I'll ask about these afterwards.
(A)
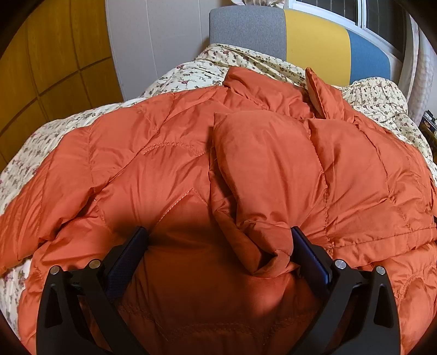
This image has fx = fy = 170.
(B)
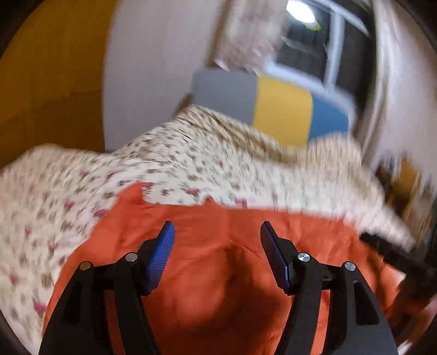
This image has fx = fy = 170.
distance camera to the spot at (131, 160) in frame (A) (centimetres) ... 13.3
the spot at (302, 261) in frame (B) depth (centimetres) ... 7.1
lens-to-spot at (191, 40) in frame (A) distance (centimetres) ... 85.9
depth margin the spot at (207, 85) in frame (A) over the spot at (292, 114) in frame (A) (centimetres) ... 25.6
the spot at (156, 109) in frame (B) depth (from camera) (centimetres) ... 128.0
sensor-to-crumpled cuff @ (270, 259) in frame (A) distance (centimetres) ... 8.3
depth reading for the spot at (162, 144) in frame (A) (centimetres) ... 14.1
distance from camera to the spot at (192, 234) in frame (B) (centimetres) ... 20.6
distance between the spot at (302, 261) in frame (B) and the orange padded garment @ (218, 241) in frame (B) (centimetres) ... 14.3
